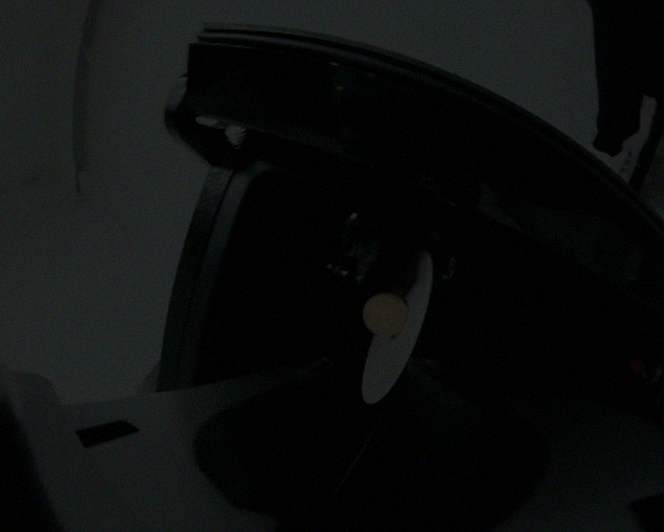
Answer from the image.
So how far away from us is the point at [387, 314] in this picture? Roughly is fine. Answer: 20 cm
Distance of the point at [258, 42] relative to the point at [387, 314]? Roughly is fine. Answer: 20 cm
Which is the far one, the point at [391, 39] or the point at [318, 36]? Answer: The point at [391, 39]
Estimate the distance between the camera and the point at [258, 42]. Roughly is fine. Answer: 7 cm
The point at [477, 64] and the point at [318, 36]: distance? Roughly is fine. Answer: 66 cm
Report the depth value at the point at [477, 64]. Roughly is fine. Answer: 41 cm
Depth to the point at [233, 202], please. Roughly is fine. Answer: 14 cm
